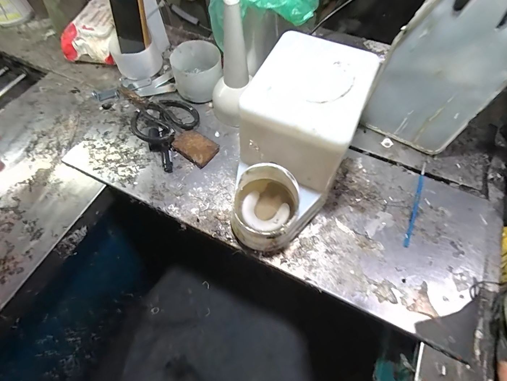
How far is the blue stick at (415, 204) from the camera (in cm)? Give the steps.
Endpoints: (426, 161), (405, 247)
Real size ≈ 13.4 cm
Size in the image = √((426 - 405)² + (247 - 161)²) = 89 px
Focal length ≈ 260 px
Depth = focal length · real size / size in the image = 260 · 13.4 / 89 = 39.1 cm
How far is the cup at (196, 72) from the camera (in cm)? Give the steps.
Endpoints: (196, 40), (196, 103)
Real size ≈ 11.5 cm
Size in the image = 103 - 40 = 63 px
Depth = focal length · real size / size in the image = 260 · 11.5 / 63 = 47.5 cm
